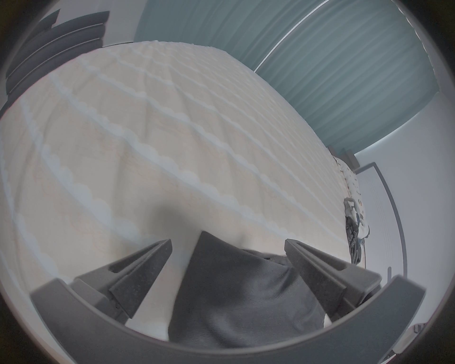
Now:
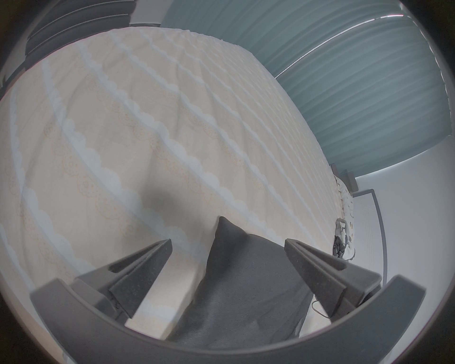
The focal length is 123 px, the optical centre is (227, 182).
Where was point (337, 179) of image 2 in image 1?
[336, 159]
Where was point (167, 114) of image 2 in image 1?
[136, 120]
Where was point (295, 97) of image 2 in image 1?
[278, 86]
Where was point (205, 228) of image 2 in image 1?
[188, 231]
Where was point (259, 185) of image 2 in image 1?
[249, 175]
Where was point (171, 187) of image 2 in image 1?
[143, 192]
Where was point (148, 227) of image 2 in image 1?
[124, 238]
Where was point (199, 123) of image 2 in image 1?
[171, 122]
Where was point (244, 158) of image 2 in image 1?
[226, 150]
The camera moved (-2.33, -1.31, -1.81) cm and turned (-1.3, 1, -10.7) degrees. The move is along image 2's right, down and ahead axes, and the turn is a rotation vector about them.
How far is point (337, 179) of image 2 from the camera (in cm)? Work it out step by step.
Same point in image 1: (336, 159)
Lens distortion: too large to triangulate
Estimated depth ≈ 111.1 cm
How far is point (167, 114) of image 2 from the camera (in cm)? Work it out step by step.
Same point in image 1: (136, 120)
Lens distortion: too large to triangulate
Estimated depth ≈ 13.7 cm
